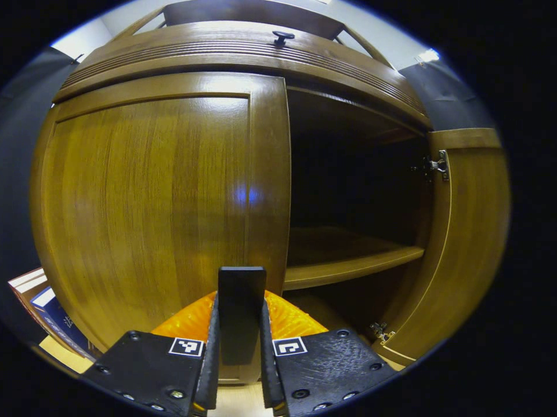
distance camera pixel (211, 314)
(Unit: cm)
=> About 9.2cm
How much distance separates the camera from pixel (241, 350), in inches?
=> About 4.5in
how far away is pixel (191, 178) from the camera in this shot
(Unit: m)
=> About 0.126m
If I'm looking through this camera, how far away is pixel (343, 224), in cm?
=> About 47.2cm
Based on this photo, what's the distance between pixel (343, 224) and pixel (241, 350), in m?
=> About 0.420m
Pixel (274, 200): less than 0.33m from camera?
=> Yep
